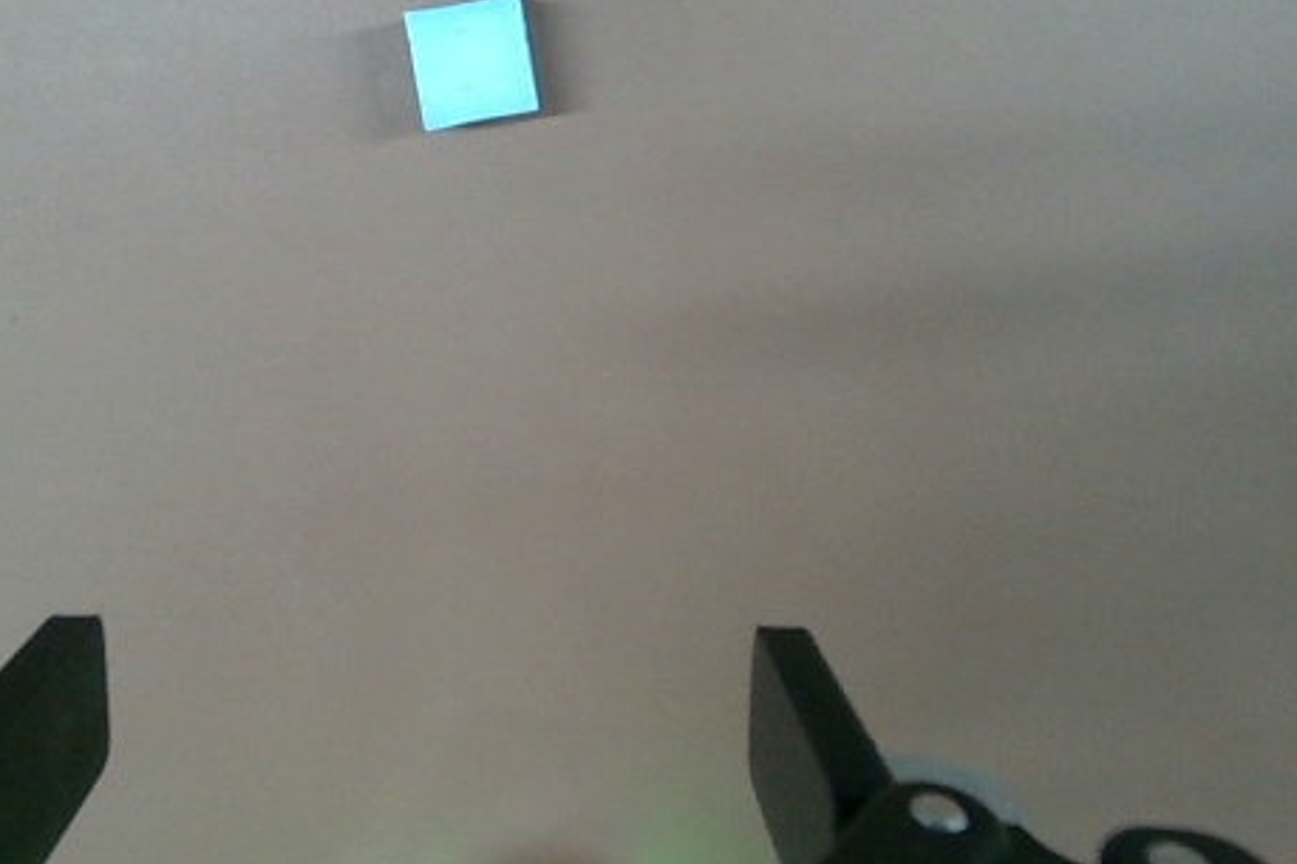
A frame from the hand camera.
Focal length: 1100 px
the light sky-blue block est. width: 6.0 cm
